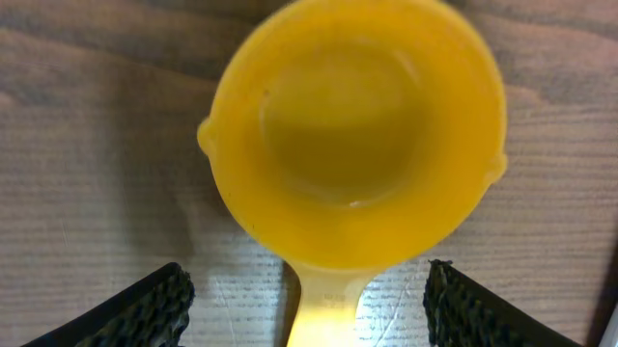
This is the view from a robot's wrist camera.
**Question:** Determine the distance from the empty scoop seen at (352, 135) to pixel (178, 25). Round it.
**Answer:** Best guess: 2in.

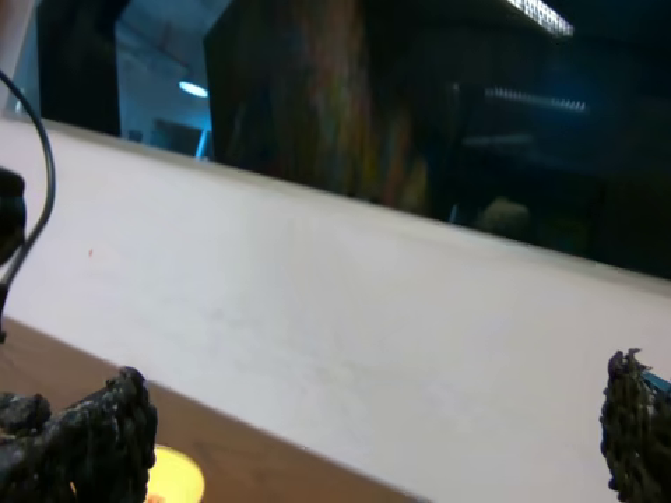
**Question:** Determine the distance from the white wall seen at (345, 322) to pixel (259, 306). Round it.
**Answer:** Best guess: 6in.

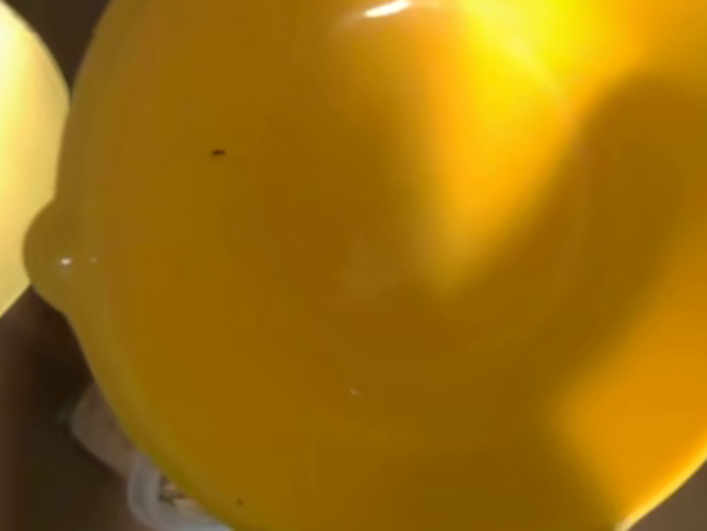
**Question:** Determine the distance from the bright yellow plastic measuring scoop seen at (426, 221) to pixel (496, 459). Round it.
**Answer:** Best guess: 1in.

